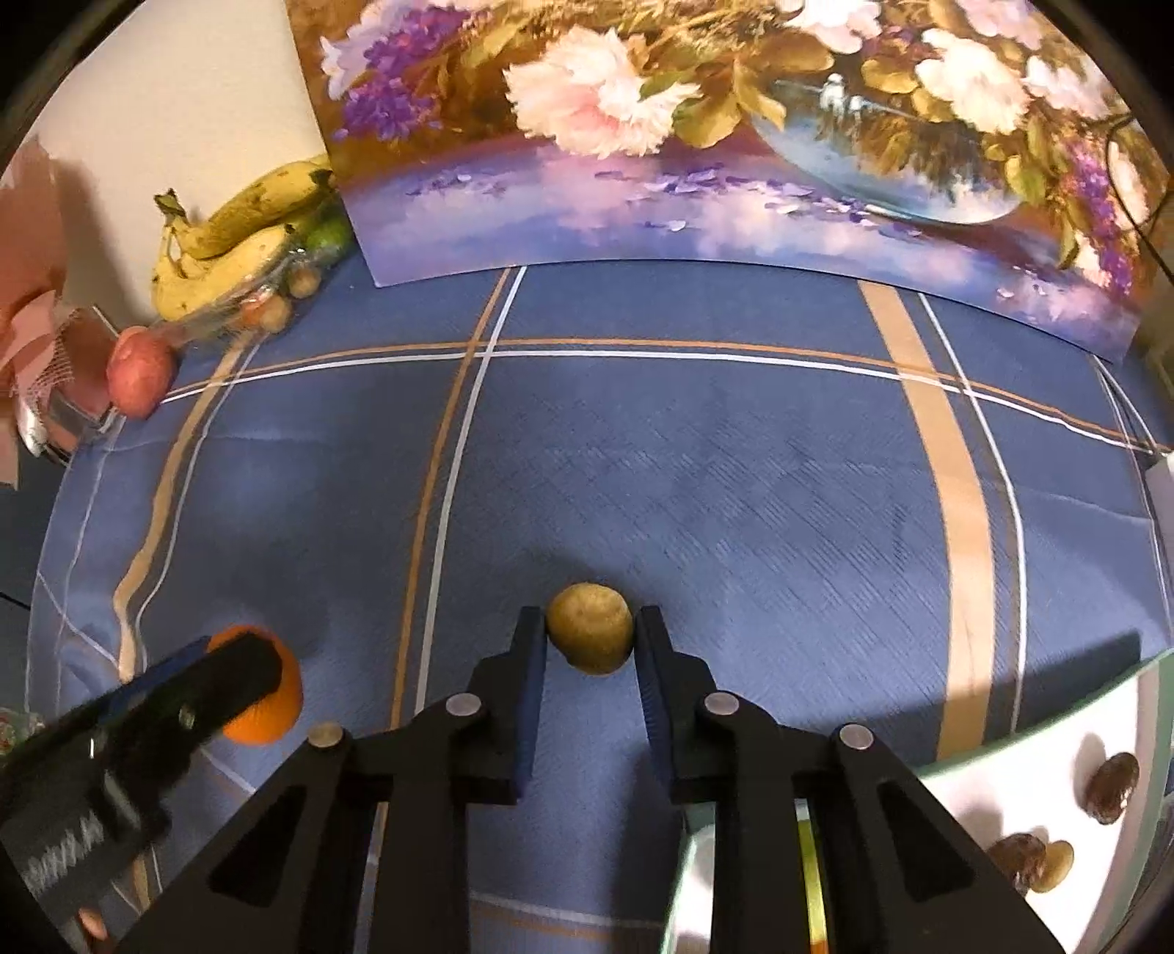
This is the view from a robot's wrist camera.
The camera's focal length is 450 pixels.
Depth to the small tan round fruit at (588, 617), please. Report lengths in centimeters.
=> 11.2 cm
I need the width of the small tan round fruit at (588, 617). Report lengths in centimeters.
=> 2.5 cm
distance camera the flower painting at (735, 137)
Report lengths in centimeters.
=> 14.9 cm
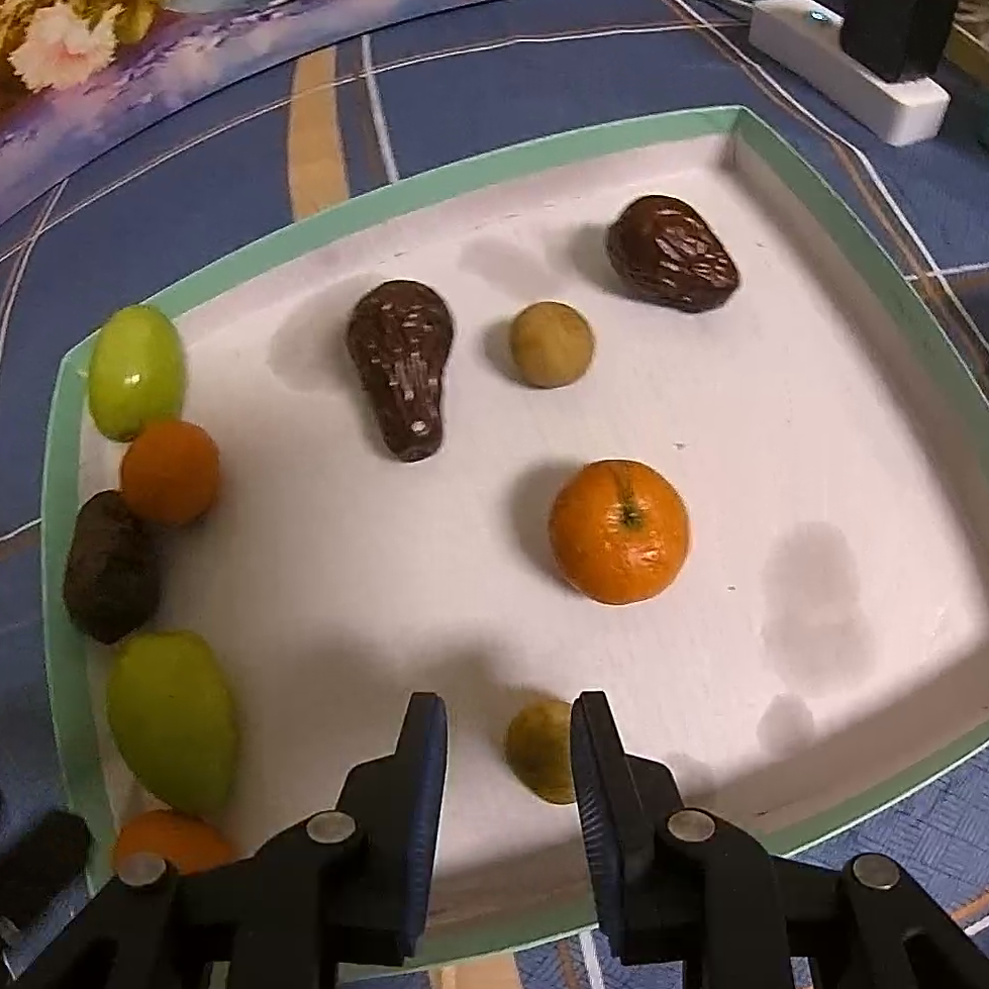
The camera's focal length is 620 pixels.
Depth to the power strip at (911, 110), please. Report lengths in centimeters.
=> 18.8 cm
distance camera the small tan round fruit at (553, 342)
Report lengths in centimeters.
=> 16.8 cm
